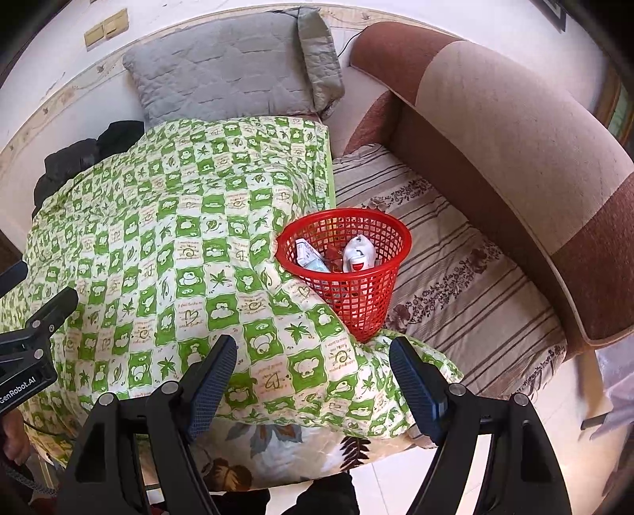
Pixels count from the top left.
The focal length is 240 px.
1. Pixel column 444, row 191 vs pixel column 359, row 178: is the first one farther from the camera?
no
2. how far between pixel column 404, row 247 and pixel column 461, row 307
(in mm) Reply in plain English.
The straight-line distance between pixel column 404, row 247 and pixel column 461, row 307 is 176mm.
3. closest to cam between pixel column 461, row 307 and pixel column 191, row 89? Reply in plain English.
Between pixel column 191, row 89 and pixel column 461, row 307, the nearer to the camera turns out to be pixel column 461, row 307.
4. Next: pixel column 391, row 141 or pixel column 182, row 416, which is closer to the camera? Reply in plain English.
Of pixel column 182, row 416 and pixel column 391, row 141, the one nearer the lens is pixel column 182, row 416.
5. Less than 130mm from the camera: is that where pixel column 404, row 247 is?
no
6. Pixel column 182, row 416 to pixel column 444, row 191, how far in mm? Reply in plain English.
The actual distance between pixel column 182, row 416 and pixel column 444, row 191 is close to 614mm.
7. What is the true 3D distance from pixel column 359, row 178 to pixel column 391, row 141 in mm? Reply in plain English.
A string stretched from pixel column 359, row 178 to pixel column 391, row 141 would measure 183mm.
